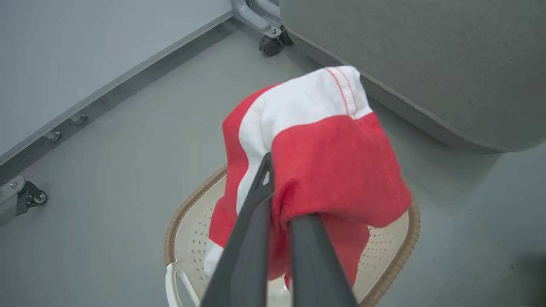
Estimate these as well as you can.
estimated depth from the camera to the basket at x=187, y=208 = 28.1 cm
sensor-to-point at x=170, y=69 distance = 67.0 cm
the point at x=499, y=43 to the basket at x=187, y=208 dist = 42.7 cm
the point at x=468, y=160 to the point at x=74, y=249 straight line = 85.6 cm
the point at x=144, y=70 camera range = 68.9 cm
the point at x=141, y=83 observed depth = 65.5 cm
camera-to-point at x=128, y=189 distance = 48.6 cm
